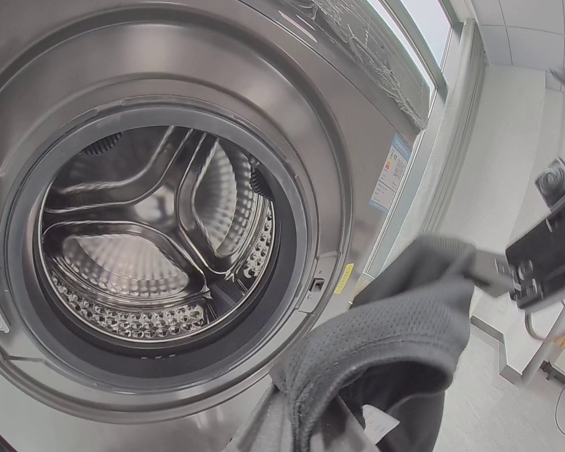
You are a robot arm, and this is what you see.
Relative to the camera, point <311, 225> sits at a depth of 26.9 centimetres.
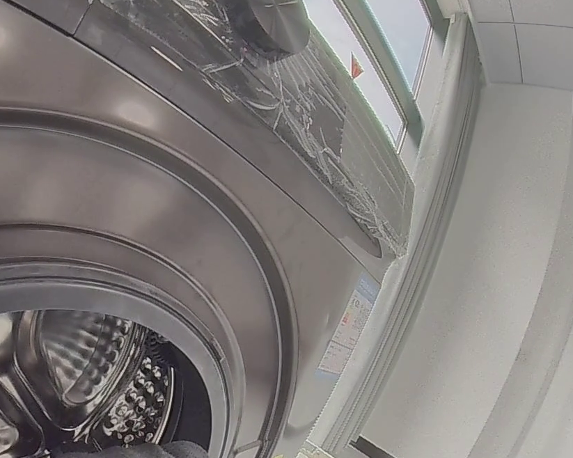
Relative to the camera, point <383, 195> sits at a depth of 35.1 centimetres.
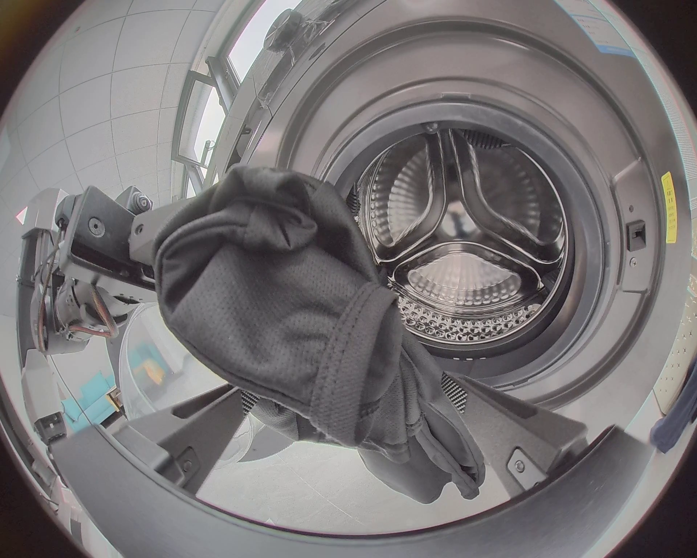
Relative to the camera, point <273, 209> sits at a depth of 6.8 centimetres.
